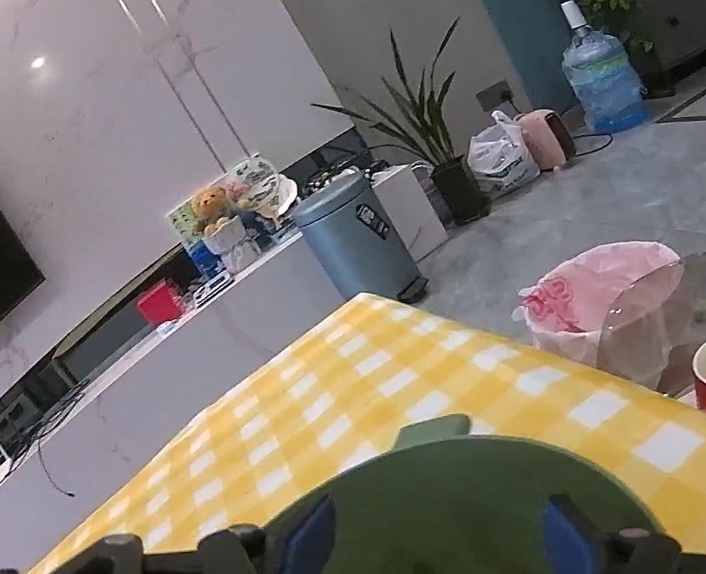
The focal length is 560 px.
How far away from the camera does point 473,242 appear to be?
183.0 centimetres

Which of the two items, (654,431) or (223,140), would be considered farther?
(223,140)

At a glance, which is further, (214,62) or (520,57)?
(520,57)

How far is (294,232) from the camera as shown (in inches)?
73.01

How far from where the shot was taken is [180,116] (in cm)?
185.5

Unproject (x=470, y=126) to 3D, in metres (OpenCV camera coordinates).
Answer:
(0.462, -0.671, 2.250)

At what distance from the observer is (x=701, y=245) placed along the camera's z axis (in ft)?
3.617

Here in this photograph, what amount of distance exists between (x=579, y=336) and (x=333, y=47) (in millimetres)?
1692

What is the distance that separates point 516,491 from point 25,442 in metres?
1.995

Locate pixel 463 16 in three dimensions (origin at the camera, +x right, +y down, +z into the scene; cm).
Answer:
(41.6, -114.1, 214.7)

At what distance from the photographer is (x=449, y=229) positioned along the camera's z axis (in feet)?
6.684

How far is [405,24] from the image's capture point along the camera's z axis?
6.837 feet

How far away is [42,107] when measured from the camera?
1.674 m

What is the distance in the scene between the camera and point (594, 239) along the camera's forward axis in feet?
4.627

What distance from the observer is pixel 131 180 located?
182.6 centimetres

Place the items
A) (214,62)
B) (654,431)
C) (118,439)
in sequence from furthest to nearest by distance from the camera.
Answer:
1. (214,62)
2. (118,439)
3. (654,431)

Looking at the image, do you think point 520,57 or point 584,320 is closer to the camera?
point 584,320

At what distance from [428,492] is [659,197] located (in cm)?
148.4

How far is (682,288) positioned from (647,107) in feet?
6.435

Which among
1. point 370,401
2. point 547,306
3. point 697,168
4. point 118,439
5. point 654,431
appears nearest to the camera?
point 654,431

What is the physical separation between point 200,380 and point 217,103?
0.941 metres

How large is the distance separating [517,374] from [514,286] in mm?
1107

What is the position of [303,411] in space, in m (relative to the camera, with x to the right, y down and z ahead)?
(-0.044, 0.108, 0.491)
